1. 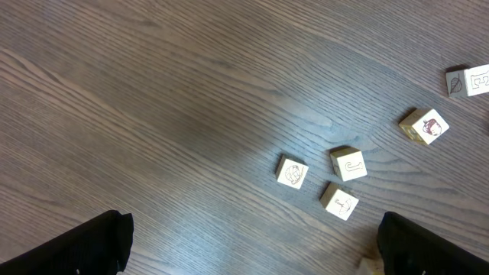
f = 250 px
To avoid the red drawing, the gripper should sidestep left.
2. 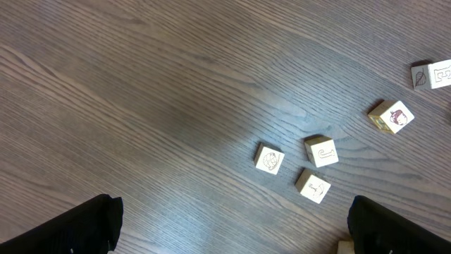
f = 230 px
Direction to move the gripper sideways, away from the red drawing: left.
